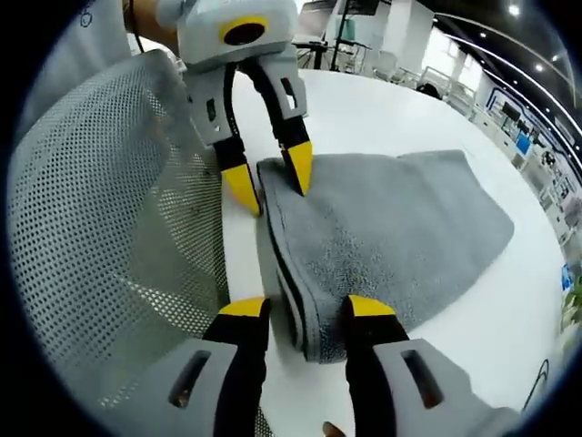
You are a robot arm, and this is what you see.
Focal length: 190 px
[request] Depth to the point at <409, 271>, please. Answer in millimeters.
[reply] 129
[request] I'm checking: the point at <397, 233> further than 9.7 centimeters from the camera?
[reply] yes
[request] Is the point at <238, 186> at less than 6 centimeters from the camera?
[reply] no
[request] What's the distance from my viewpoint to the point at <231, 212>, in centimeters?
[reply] 16.8
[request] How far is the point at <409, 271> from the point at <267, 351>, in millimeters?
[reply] 120
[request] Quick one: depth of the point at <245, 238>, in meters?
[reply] 0.155
